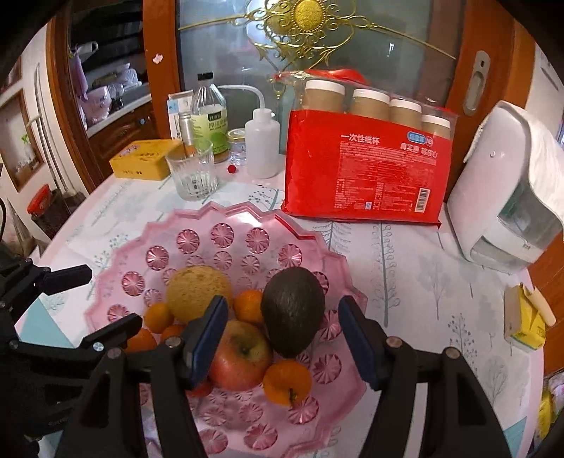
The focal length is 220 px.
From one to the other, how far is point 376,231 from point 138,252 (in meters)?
0.339

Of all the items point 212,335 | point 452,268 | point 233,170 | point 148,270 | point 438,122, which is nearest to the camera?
point 212,335

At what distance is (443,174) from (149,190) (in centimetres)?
53.9

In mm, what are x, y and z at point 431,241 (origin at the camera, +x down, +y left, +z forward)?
(-1, -263, 316)

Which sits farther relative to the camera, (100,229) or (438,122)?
(100,229)

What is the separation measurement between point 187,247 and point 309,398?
0.207 m

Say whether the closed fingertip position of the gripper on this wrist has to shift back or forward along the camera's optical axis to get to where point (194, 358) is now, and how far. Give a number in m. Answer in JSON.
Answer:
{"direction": "back", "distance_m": 0.063}

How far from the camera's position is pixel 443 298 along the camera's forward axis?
0.818 feet

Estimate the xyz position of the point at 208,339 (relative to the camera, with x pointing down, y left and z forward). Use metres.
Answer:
(0.041, 0.031, 0.081)

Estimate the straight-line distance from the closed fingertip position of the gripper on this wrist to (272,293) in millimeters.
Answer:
46

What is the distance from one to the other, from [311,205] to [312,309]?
0.167m

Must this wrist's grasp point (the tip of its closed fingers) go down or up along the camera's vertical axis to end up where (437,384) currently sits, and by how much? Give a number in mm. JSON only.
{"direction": "down", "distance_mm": 17}

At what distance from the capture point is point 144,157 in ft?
1.185

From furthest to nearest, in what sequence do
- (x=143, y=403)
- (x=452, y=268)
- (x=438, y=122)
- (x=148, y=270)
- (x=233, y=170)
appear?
(x=233, y=170), (x=452, y=268), (x=438, y=122), (x=148, y=270), (x=143, y=403)

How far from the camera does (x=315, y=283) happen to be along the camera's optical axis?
0.575 feet

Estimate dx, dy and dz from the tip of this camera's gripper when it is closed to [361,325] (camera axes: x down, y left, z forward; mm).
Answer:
(1, -34, -42)

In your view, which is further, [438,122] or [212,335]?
[438,122]

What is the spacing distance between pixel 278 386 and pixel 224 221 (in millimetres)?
185

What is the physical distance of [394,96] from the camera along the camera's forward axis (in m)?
0.229

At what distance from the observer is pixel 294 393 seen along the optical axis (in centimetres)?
13.0

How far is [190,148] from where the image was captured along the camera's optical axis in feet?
1.384

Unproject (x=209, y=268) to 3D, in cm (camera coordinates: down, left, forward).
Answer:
(2.4, 6.8, 19.1)

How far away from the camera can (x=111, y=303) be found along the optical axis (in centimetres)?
16.9

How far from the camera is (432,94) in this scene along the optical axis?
28.0 cm

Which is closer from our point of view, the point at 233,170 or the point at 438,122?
the point at 438,122

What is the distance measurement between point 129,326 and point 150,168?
1.217ft

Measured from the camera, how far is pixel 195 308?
0.558 ft
